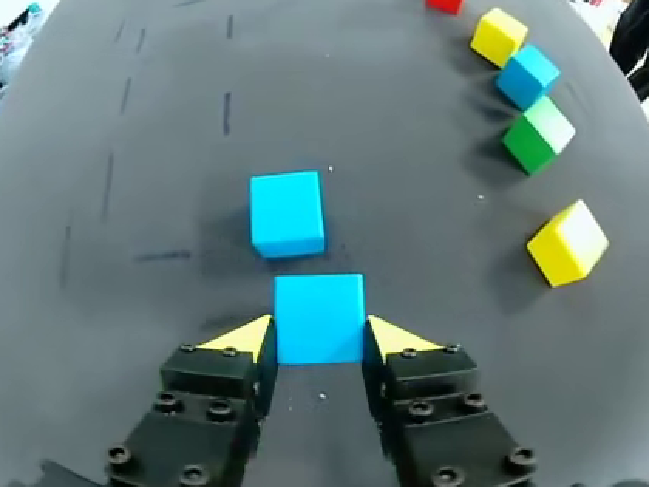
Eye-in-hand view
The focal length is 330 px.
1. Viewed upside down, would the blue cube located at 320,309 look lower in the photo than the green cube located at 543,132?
No
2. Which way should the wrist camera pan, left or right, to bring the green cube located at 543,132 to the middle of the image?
Right
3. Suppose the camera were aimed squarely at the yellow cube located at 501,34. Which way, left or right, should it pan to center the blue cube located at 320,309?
Left
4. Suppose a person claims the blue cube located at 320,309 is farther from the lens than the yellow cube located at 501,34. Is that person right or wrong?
Wrong
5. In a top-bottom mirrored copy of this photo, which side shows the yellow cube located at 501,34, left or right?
Right
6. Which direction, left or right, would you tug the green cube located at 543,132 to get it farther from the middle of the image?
Right
